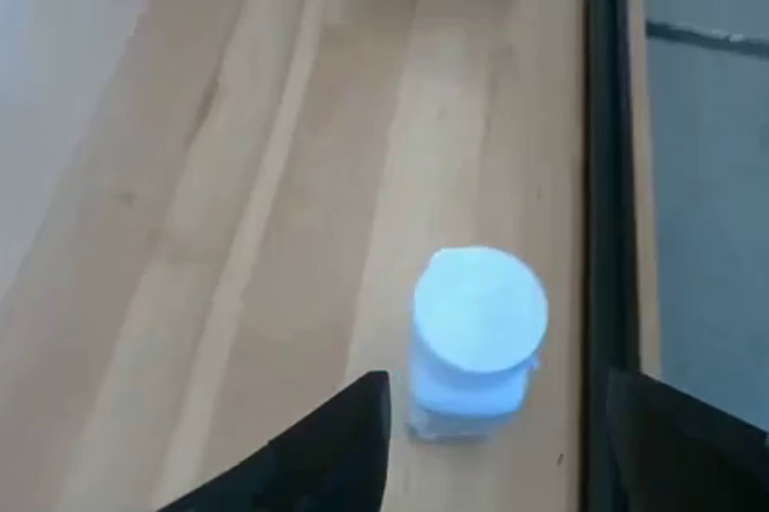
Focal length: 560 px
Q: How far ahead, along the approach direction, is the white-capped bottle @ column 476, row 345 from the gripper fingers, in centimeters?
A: approx. 4.6 cm
